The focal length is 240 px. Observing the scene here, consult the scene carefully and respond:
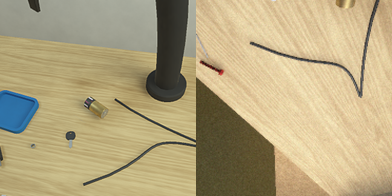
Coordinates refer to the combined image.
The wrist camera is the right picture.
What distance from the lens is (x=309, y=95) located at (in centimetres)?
49.4

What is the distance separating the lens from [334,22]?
36.6 cm

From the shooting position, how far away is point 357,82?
0.477 m

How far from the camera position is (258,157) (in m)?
1.133

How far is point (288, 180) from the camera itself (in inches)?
104.86
